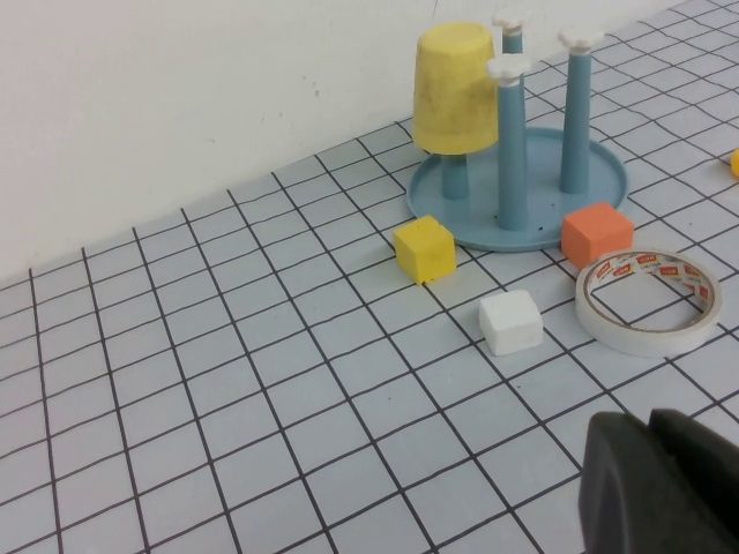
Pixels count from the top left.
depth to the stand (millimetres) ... 620
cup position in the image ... (456, 87)
